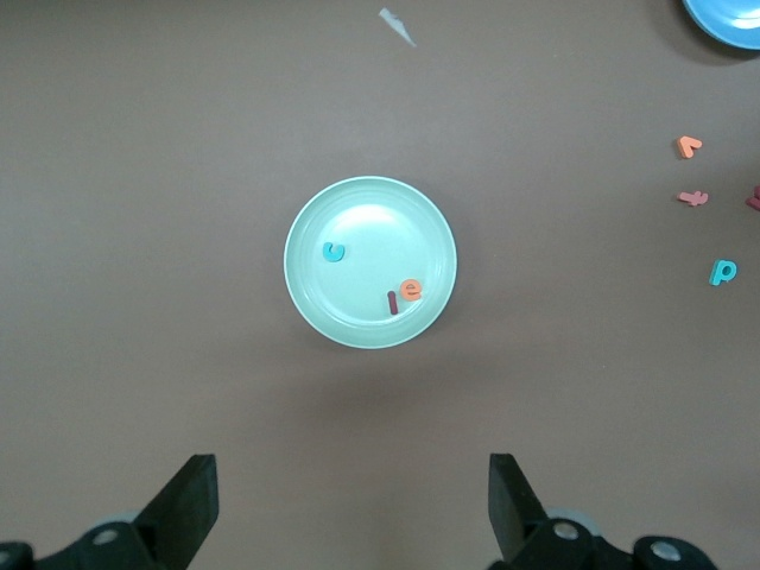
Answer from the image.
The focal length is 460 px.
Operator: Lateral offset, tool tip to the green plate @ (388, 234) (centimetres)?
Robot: 1.6cm to the right.
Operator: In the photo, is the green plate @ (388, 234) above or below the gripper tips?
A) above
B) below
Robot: A
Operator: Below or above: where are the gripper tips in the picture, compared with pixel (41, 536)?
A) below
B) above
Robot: B
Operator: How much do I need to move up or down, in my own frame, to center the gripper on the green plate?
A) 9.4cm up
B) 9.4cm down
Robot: A
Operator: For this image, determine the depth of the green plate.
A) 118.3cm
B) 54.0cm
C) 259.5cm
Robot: B
